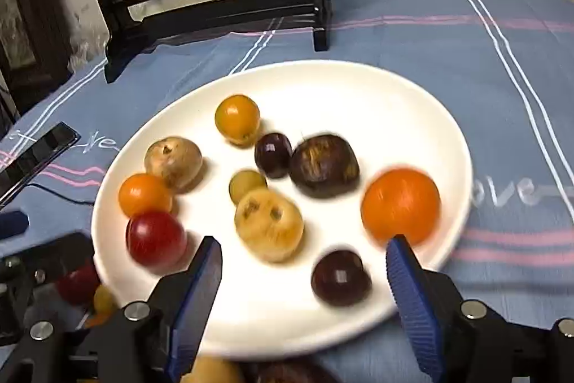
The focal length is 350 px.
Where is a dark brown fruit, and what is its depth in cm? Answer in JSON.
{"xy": [321, 164], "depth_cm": 21.2}
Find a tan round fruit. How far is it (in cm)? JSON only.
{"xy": [268, 220], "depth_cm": 17.9}
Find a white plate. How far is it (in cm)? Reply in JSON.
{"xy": [265, 314], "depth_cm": 16.7}
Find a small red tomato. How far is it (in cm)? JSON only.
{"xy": [156, 238], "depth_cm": 17.6}
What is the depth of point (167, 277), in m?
0.090
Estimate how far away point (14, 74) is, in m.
1.317
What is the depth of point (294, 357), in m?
0.135
